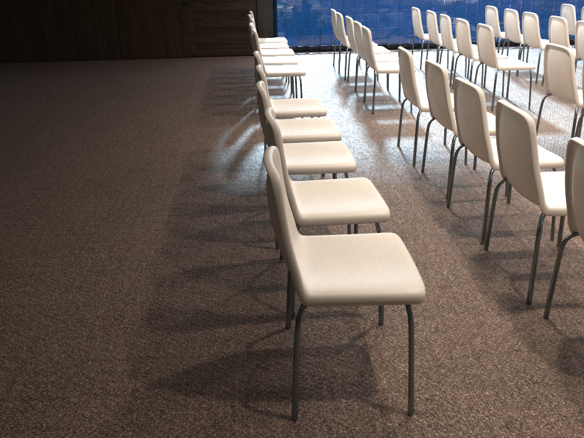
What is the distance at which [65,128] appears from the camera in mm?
5374

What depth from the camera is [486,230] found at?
3122 millimetres

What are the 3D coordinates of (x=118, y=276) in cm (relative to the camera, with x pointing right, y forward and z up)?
(-90, 290, -29)

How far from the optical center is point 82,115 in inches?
229

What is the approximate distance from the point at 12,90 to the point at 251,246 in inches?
217

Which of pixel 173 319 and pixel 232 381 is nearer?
pixel 232 381

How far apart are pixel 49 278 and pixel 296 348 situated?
1594 mm

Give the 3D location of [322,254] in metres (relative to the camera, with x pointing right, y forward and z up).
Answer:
(0.12, 2.17, -0.13)

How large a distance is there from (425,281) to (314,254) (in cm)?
90

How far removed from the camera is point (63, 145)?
4874mm

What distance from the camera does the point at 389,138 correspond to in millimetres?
4926

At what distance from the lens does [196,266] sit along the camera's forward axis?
2.99 m

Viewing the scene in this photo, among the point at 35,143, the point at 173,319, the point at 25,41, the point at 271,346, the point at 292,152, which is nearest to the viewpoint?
the point at 271,346

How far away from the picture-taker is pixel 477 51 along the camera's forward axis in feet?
21.3

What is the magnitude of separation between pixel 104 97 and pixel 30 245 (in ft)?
12.4

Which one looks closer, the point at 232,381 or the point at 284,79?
the point at 232,381

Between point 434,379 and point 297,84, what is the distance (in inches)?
215

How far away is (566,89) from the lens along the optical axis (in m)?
4.20

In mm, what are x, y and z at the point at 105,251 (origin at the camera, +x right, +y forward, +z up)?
(-1051, 3138, -181)

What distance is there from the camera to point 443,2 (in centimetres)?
937

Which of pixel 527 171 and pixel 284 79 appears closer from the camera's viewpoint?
pixel 527 171

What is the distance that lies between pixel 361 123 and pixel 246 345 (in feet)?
11.2

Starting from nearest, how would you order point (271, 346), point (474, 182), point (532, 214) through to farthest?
point (271, 346) < point (532, 214) < point (474, 182)
